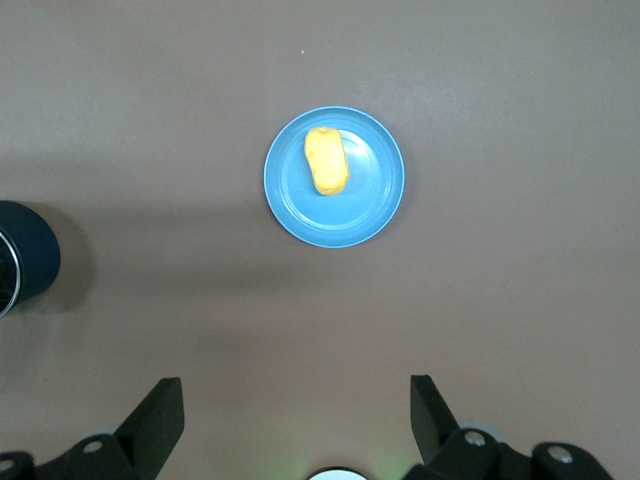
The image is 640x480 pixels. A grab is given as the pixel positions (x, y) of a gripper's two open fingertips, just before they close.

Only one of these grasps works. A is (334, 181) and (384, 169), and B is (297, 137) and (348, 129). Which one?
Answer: B

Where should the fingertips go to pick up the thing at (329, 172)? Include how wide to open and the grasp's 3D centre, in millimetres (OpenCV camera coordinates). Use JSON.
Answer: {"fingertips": [[302, 166], [352, 154]], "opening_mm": 72, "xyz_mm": [7, -112, 536]}

